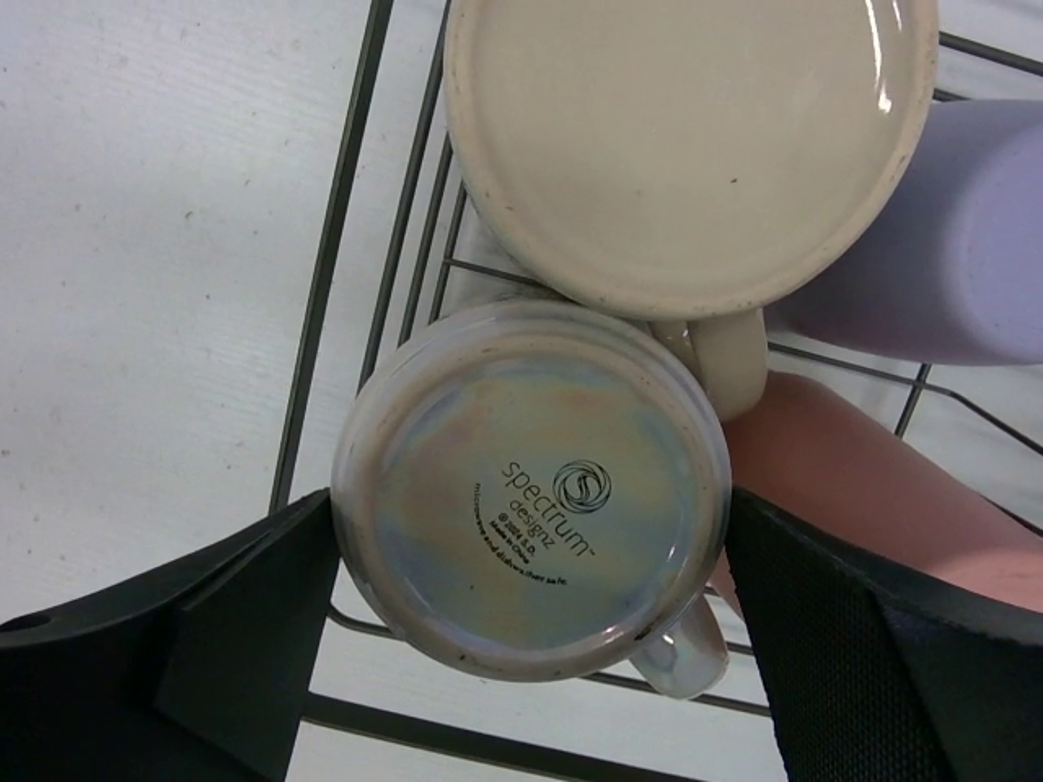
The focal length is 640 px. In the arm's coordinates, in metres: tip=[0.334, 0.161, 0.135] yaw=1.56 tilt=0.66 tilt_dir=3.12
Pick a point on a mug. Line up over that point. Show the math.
Mug: pixel (533, 479)
Going straight down, the gripper lands at: (528, 478)
Offset right in the picture ≈ 0.002 m
Offset up in the picture ≈ 0.007 m
Picture right, in the arm's axes = (cos(yaw), sin(yaw)) = (cos(1.56), sin(1.56)) = (0.011, 1.000)
Picture up, in the arm's axes = (-sin(yaw), cos(yaw)) = (-1.000, 0.011)
Move = offset right × picture right + offset up × picture up = 0.002 × (0.011, 1.000) + 0.007 × (-1.000, 0.011) = (-0.007, 0.002) m
Target = tip + move = (0.334, 0.161) + (-0.007, 0.002) = (0.327, 0.163) m
Distance to move = √((-0.007)² + 0.002²) = 0.007 m
Already lined up (within 0.02 m)? 0.007 < 0.02, so yes
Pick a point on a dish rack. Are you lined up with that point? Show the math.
Dish rack: pixel (440, 259)
Going straight down, the gripper lands at: (528, 478)
Offset right in the picture ≈ -0.035 m
Offset up in the picture ≈ 0.049 m
Picture right, in the arm's axes = (cos(yaw), sin(yaw)) = (cos(1.56), sin(1.56)) = (0.011, 1.000)
Picture up, in the arm's axes = (-sin(yaw), cos(yaw)) = (-1.000, 0.011)
Move = offset right × picture right + offset up × picture up = -0.035 × (0.011, 1.000) + 0.049 × (-1.000, 0.011) = (-0.049, -0.034) m
Target = tip + move = (0.334, 0.161) + (-0.049, -0.034) = (0.285, 0.127) m
Distance to move = √((-0.049)² + (-0.034)²) = 0.060 m
Lined up (within 0.02 m)? 0.060 ≥ 0.02, so no
